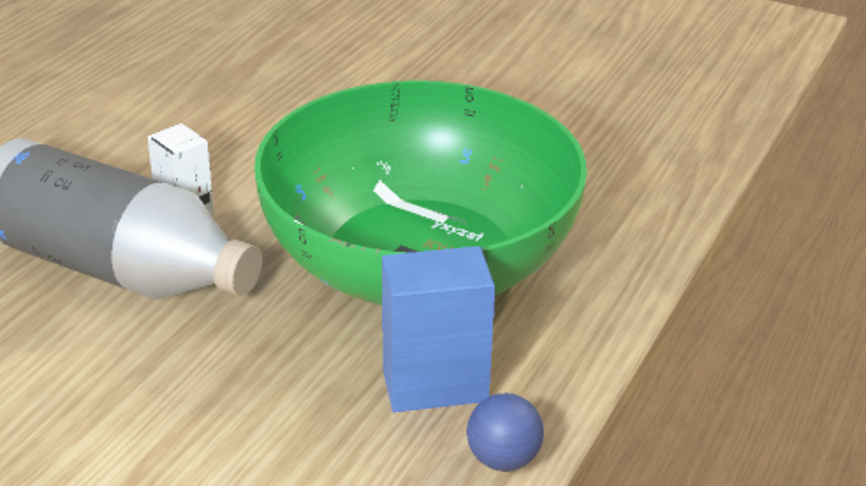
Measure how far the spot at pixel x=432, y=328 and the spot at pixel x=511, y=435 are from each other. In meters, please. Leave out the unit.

0.072

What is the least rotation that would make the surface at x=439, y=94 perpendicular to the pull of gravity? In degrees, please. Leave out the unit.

85

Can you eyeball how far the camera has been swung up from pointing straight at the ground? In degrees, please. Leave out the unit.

55

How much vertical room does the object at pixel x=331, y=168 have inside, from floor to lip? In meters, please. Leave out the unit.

0.067

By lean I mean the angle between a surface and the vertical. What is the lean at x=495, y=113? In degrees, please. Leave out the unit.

8

